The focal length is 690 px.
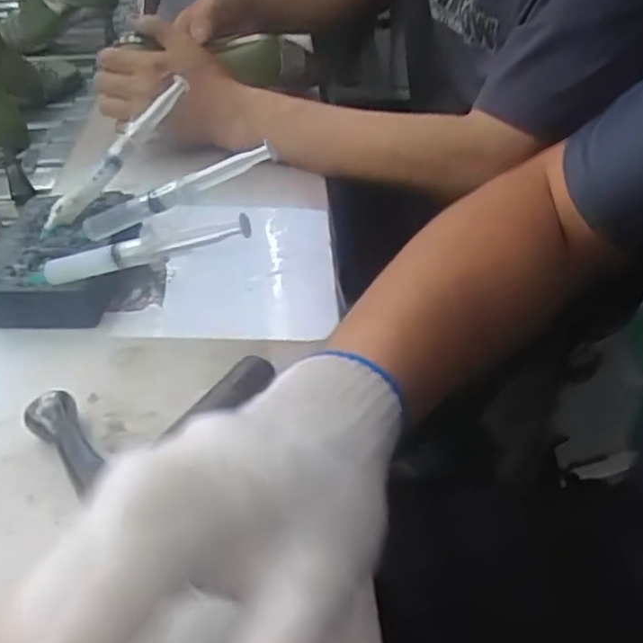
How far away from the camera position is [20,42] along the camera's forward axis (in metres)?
1.119

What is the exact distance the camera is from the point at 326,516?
0.225 meters

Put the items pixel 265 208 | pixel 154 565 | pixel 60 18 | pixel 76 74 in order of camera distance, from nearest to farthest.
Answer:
pixel 154 565
pixel 265 208
pixel 76 74
pixel 60 18

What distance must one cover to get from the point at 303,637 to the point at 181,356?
26.9cm

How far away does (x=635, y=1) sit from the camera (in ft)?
1.827

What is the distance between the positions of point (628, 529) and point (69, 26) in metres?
1.102

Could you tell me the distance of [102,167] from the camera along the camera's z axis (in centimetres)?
52.4

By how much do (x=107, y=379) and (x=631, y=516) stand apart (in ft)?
1.251

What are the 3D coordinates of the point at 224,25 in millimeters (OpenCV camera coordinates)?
(-100, -305, 706)

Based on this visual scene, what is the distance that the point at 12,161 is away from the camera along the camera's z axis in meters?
0.692

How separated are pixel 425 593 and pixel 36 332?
33.2cm

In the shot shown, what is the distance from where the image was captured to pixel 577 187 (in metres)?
0.369

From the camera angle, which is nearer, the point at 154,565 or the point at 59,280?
the point at 154,565

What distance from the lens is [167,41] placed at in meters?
0.627

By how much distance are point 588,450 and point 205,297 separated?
303 mm

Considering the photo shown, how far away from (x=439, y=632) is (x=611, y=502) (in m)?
0.157

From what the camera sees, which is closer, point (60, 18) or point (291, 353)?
point (291, 353)

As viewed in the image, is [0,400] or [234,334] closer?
[0,400]

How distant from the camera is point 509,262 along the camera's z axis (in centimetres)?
33.7

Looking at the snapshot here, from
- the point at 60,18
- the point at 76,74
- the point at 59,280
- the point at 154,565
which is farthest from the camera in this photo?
the point at 60,18

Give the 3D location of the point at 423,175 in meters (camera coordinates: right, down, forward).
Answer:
(0.089, -0.128, 0.601)

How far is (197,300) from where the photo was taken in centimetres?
49.6

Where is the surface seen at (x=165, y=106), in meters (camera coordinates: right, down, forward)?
(-0.124, -0.170, 0.545)
